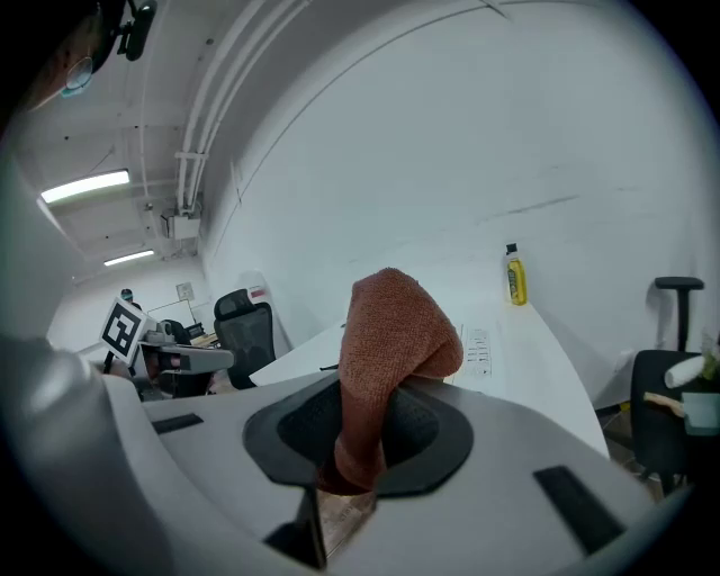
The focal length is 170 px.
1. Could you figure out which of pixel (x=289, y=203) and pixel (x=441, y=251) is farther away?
pixel (x=289, y=203)
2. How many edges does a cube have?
Twelve
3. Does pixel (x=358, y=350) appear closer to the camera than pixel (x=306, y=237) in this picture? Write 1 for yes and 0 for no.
1
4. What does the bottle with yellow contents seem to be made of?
Clear plastic
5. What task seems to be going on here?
Someone seems to be using the gripper to pick up or move an item at a white table, perhaps to wipe or tidy it.
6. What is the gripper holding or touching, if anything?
It seems to be holding a reddish-brown cloth.
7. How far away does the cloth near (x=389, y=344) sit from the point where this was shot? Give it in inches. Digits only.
3.3
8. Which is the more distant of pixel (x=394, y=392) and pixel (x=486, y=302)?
pixel (x=486, y=302)
